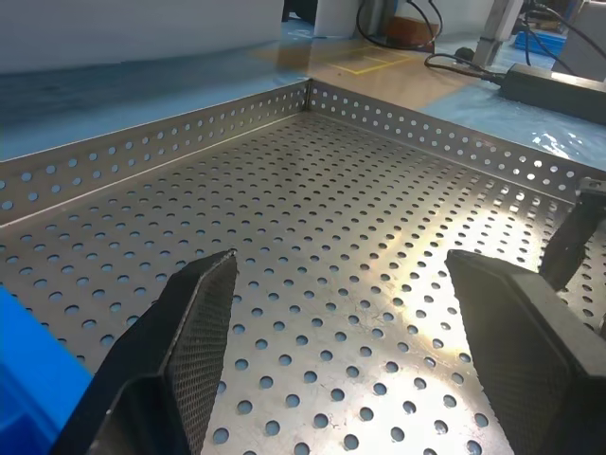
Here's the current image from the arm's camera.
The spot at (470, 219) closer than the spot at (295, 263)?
No
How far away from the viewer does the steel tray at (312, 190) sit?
Around 12.5 inches
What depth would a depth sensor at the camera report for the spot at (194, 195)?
Around 11.4 inches
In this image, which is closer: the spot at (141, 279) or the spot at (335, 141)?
The spot at (141, 279)
